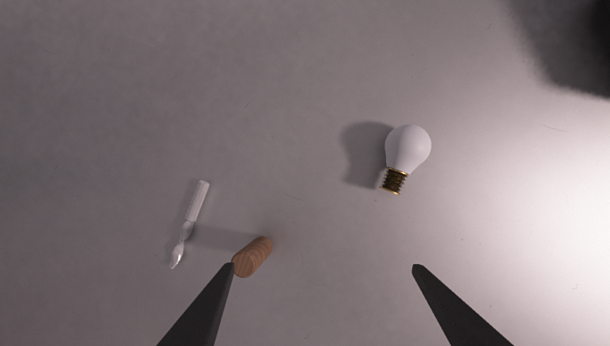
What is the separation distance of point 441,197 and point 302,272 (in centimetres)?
12.7

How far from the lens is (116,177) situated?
0.868 ft

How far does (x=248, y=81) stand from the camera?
0.818 ft

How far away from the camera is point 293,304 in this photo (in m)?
0.244

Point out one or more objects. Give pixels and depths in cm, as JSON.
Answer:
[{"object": "bulb", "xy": [404, 154], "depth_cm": 20.5}, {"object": "cylinder", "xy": [251, 257], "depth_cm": 19.7}]

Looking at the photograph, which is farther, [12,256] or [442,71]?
[12,256]

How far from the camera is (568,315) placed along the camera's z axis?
0.724 ft

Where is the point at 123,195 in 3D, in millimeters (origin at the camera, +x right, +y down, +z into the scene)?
(-172, 21, 264)

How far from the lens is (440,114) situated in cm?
23.1

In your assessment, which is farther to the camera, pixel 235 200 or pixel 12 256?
pixel 12 256

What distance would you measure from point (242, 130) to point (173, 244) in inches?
4.80

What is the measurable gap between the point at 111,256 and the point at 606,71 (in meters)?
0.431

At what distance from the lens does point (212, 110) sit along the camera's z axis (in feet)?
0.831

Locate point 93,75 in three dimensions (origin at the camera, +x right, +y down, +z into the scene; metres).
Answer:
(-0.207, -0.094, 0.268)

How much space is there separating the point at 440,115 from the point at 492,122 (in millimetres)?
37

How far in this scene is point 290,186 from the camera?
9.64 inches

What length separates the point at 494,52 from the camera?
0.742 feet
